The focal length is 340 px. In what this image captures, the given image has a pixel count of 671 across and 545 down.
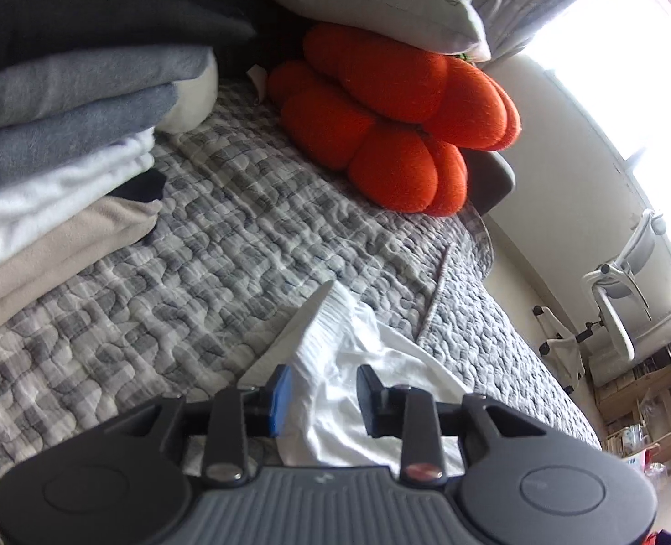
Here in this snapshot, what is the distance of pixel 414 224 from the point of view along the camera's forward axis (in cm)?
49.3

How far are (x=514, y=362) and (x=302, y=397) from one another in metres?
0.334

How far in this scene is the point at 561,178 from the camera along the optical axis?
5.655ft

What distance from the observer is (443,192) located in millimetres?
468

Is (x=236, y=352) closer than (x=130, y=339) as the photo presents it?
No

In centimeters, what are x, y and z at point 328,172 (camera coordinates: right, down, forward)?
(-0.8, -13.1, 43.4)

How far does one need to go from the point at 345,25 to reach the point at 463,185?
29.7 centimetres

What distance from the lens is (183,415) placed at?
8.2cm

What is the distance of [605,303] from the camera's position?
134.3 cm

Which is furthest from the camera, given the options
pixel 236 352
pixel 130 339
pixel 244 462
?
pixel 236 352

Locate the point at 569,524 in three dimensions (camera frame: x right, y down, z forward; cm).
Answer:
(4.2, 4.3, 3.6)

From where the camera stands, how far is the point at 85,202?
159 millimetres

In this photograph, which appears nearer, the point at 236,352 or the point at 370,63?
the point at 236,352

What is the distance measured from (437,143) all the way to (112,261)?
459 millimetres

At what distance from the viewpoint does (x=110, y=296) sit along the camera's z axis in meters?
0.191

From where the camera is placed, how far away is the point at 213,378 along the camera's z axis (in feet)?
0.650

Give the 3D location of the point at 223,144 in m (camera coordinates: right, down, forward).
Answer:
(-0.114, -0.133, 0.323)

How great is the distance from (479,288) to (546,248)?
6.173 ft

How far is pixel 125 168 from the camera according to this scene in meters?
0.179

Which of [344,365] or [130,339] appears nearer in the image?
[130,339]

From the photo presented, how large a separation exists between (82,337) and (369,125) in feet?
1.269

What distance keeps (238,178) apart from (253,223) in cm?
5.3

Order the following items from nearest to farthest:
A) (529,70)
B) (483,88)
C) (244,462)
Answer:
(244,462)
(483,88)
(529,70)
